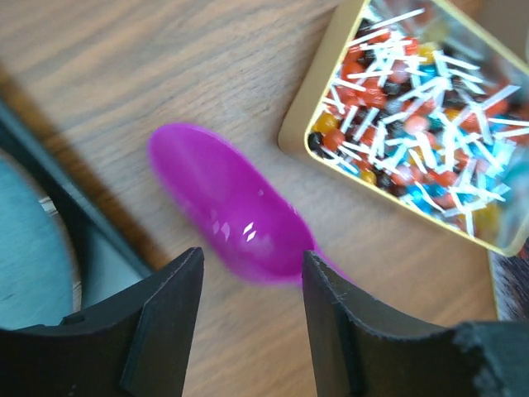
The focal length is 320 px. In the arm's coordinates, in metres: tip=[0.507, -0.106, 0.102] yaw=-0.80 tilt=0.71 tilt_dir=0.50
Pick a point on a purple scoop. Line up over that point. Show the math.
Purple scoop: at (258, 233)
Going straight down, the gripper lands at: (235, 226)
Gap right in the image ≈ 0.014 m
Gap up in the image ≈ -0.005 m
Image right, in the arm's axes = (cos(yaw), sin(yaw)) = (cos(-0.80), sin(-0.80)) = (0.697, -0.717)
Image up, in the arm's axes = (-sin(yaw), cos(yaw)) = (0.717, 0.697)
Move = gap right × image right + gap up × image up = 0.014 × (0.697, -0.717) + (-0.005) × (0.717, 0.697) = (0.006, -0.014) m
New position = tip + move = (0.507, -0.106) + (0.006, -0.014) = (0.513, -0.120) m
Distance to move = √(0.006² + (-0.014)²) = 0.015 m
Lined up already (within 0.02 m)? 0.015 < 0.02, so yes
